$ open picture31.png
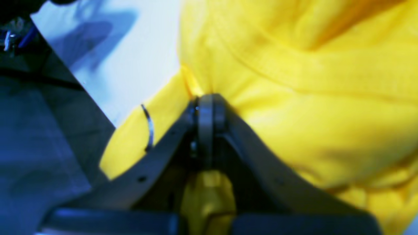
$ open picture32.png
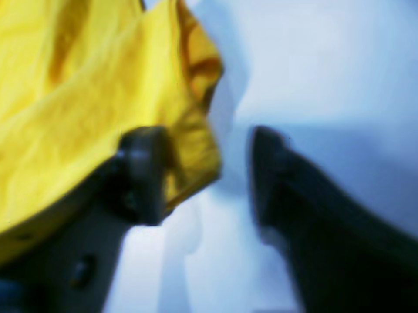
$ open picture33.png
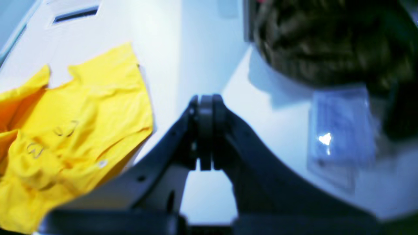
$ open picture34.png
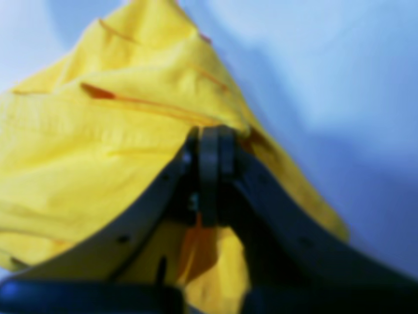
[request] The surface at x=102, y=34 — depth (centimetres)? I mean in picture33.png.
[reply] 52.3 centimeters
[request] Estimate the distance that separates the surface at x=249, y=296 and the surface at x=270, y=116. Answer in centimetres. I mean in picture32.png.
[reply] 9.1 centimeters
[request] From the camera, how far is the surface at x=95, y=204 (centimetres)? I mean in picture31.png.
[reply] 4.9 centimeters
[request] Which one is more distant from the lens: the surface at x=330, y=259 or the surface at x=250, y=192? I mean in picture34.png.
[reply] the surface at x=250, y=192
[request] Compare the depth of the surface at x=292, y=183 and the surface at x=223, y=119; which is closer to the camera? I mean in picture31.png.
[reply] the surface at x=292, y=183
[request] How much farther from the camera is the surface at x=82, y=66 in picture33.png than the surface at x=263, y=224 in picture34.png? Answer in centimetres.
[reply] 40.7 centimeters
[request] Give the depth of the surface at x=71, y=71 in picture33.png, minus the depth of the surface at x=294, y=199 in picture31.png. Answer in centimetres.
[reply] 42.2 centimeters
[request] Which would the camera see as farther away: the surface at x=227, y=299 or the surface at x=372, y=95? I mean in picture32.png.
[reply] the surface at x=227, y=299
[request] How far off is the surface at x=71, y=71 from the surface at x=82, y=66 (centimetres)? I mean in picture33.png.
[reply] 3.1 centimeters
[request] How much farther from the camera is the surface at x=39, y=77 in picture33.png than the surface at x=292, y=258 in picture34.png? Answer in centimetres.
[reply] 42.5 centimeters
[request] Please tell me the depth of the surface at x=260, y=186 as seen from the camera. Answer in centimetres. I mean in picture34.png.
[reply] 7.7 centimeters
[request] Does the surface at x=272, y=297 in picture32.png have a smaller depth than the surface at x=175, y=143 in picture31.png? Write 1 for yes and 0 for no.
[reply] 0
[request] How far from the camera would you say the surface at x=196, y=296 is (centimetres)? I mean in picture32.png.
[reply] 13.0 centimeters
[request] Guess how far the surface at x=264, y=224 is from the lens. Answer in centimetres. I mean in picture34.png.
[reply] 6.5 centimeters
